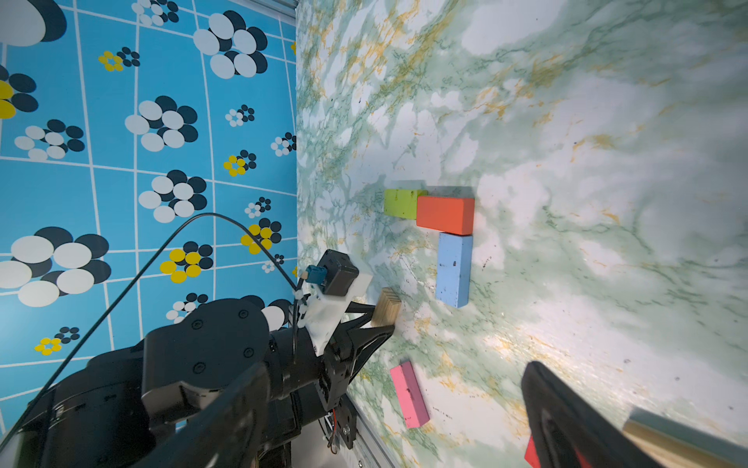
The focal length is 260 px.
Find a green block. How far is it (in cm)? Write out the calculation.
Location: (401, 203)
Edges: (404, 218), (406, 189)
Span in the image = sqrt((406 - 404)^2 + (218 - 189)^2) = 29 px
Real span ≈ 2.9 cm
Depth = focal length * real span / span in the image = 260 * 2.9 / 29 = 26.0 cm
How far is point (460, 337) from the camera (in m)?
0.24
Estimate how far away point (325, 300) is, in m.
0.24
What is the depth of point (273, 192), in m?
0.67
